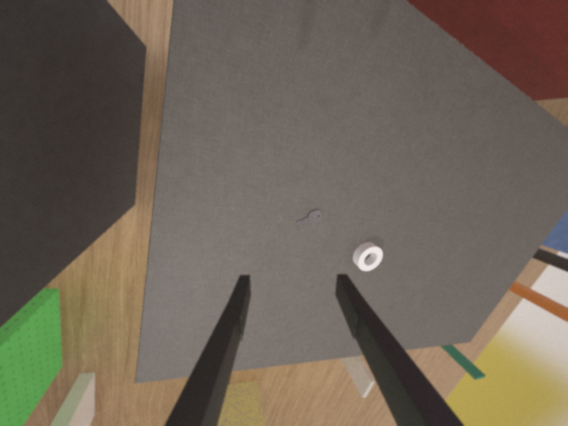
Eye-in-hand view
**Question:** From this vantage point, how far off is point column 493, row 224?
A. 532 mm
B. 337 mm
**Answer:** A

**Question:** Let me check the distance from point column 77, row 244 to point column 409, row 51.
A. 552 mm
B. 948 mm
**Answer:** B

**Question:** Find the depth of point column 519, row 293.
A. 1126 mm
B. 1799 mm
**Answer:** A

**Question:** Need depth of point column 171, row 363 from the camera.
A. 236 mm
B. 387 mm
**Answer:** B

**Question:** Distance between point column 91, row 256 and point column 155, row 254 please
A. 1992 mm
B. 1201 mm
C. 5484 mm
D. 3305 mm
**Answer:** B

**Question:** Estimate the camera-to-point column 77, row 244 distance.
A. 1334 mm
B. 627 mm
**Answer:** B

